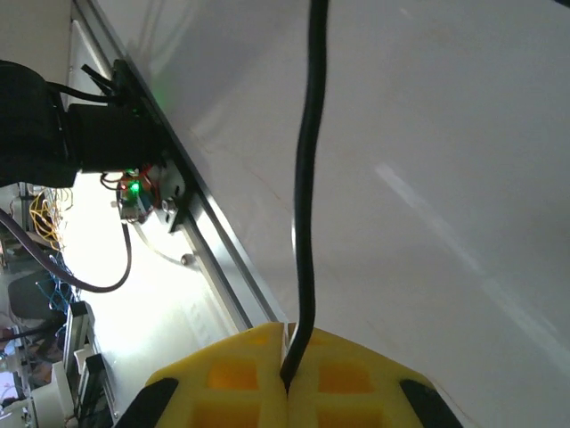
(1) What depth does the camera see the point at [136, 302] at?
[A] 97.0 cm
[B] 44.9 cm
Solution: B
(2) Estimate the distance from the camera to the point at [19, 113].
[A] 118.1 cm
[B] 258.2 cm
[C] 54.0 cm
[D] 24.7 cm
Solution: D
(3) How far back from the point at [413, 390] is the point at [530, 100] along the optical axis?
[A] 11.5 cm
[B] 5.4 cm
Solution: B
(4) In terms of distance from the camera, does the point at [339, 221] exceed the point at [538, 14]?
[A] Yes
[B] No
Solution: A
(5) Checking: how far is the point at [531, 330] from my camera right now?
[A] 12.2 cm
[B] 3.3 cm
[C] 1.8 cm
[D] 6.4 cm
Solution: A
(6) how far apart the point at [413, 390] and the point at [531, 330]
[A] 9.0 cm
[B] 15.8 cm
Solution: A
